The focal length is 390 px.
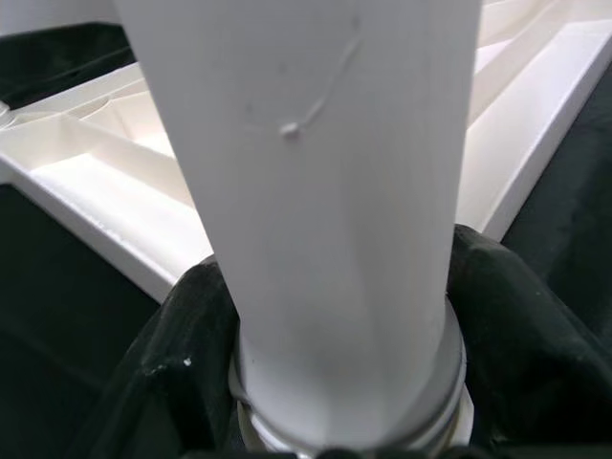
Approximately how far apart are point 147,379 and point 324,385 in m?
0.03

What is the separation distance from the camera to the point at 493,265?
0.215 feet

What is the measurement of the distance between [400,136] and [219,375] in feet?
0.15

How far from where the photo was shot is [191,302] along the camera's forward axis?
0.214 ft

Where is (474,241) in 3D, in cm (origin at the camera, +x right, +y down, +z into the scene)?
(3.2, 0.3, 7.3)

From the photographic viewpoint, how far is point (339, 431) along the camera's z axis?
0.06 metres

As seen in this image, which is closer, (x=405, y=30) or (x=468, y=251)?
(x=405, y=30)

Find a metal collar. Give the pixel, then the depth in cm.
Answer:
(440,383), 6.4 cm

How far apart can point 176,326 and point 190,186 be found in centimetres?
2.2

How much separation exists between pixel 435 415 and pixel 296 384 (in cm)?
2.3

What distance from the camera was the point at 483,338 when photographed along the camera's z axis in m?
0.06

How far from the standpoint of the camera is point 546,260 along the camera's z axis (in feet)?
0.52

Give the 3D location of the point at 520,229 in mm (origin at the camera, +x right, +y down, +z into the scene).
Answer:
(95, 3, 172)

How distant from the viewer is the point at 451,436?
6.4 cm

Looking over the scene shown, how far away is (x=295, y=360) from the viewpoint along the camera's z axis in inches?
2.43

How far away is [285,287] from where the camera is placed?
56 mm
